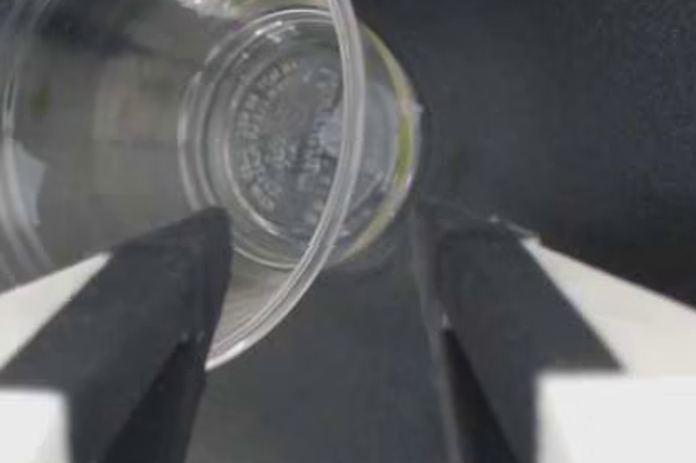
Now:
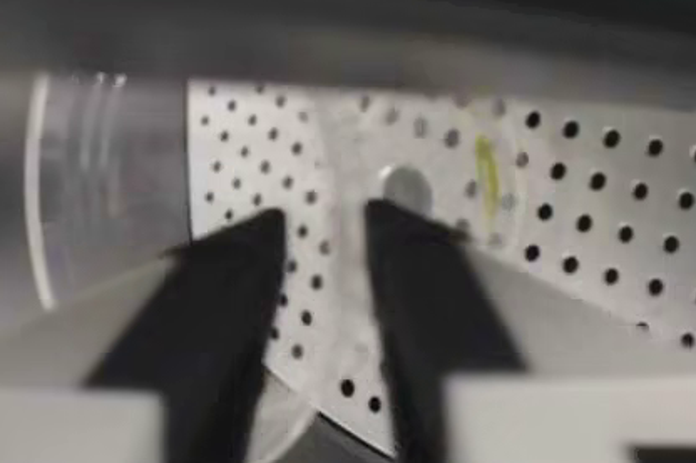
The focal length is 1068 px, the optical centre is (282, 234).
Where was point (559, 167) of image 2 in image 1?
out of view
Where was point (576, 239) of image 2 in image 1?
out of view
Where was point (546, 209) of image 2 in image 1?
out of view
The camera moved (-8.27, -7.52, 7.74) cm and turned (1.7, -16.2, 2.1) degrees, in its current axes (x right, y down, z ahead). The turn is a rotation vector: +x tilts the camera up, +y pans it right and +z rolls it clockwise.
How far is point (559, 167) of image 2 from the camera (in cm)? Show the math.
Match in image 1: out of view, so can't triangulate
Depth by eye ≈ 21.9 cm
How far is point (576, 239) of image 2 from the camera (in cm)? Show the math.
Match in image 1: out of view, so can't triangulate
Depth by eye ≈ 21.3 cm
